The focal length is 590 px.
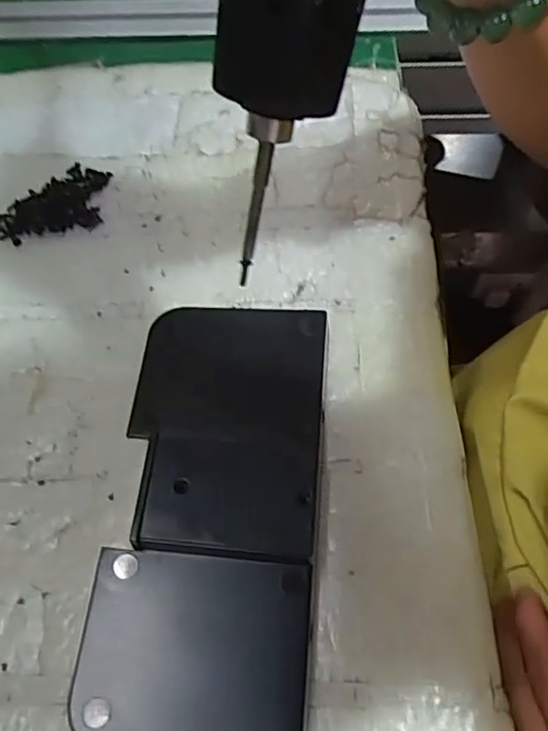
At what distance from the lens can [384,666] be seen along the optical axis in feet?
0.637

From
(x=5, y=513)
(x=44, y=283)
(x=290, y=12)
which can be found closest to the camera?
(x=290, y=12)

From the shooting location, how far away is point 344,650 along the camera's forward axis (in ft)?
0.647

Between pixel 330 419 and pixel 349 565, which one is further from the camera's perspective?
pixel 330 419

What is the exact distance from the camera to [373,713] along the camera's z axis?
7.41 inches

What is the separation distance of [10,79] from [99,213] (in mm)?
120

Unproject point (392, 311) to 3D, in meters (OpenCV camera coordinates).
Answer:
(0.053, -0.024, 0.264)

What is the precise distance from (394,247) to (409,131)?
8.7 cm

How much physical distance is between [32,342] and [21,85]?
174 millimetres

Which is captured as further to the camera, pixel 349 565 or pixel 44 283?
pixel 44 283

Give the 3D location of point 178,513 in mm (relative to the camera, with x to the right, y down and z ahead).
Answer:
(-31, 49, 191)

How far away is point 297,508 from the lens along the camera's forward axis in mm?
194

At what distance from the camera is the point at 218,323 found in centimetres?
24.1

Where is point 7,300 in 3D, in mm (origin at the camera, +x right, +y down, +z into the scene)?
(-124, -30, 274)

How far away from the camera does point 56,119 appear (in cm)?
32.6

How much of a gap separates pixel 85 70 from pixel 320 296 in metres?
0.209

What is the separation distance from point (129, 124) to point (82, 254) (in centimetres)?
9.1

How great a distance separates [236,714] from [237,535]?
5.3cm

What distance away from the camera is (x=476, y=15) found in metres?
0.188

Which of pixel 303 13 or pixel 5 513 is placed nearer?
pixel 303 13

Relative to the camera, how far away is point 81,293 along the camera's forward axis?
0.276 m

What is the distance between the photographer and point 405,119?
331 mm

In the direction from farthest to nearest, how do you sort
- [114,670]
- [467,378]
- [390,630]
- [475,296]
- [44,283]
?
1. [475,296]
2. [467,378]
3. [44,283]
4. [390,630]
5. [114,670]
